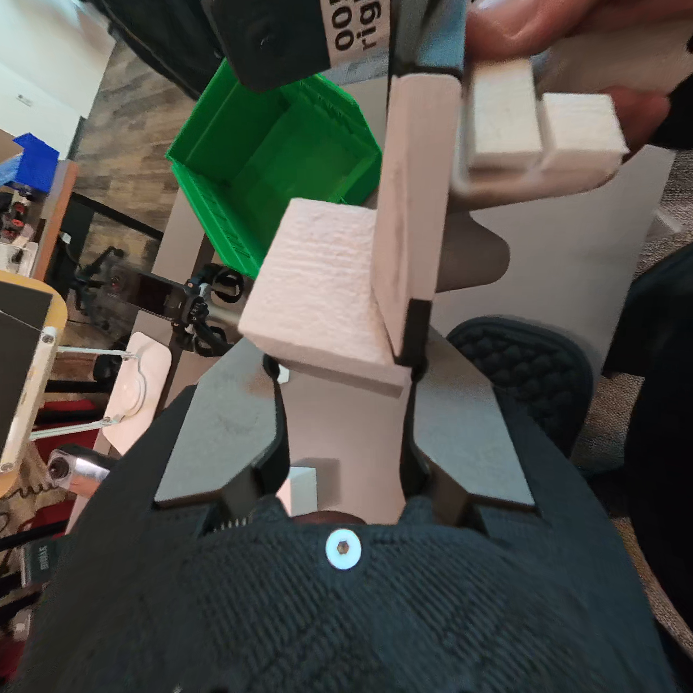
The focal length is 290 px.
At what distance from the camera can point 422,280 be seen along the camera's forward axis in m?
0.07

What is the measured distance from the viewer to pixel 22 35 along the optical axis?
2.81 meters

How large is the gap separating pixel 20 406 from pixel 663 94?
0.68 m

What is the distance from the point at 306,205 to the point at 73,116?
5051mm

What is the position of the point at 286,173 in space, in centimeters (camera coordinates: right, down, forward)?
(-9.6, -27.4, 46.1)

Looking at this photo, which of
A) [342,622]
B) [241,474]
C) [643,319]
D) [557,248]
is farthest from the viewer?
[643,319]

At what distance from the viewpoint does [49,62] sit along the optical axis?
3.00 meters

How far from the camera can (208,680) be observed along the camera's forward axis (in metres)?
0.04

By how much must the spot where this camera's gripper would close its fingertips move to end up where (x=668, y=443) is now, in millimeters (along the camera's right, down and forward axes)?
(222, 82, 47)

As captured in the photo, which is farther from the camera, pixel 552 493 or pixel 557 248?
pixel 557 248

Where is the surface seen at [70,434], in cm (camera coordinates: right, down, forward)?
(-180.9, 57.9, 190.9)

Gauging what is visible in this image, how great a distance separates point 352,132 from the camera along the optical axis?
0.34m

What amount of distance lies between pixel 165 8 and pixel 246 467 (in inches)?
57.93

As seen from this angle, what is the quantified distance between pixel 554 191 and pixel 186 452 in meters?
0.11

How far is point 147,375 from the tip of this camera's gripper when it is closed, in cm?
56.4

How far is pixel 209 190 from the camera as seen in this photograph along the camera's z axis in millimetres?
475

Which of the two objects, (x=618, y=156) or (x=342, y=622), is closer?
(x=342, y=622)

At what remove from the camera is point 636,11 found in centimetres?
9.1

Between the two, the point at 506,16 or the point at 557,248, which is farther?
the point at 557,248

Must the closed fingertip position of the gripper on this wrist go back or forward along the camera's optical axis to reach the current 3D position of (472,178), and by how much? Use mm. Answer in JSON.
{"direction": "back", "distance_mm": 80}

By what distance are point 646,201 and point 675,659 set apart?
306 mm

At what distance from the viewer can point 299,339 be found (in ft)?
0.26

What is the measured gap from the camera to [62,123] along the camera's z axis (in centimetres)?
320.1

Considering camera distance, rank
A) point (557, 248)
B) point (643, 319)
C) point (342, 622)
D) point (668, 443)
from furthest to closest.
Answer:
point (643, 319), point (557, 248), point (668, 443), point (342, 622)

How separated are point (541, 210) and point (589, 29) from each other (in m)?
0.22

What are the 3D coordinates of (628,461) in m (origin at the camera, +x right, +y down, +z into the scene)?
(0.215, 0.087, 0.221)

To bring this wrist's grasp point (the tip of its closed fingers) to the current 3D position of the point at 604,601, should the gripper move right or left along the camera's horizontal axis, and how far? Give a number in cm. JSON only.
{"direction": "right", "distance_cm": 4.2}
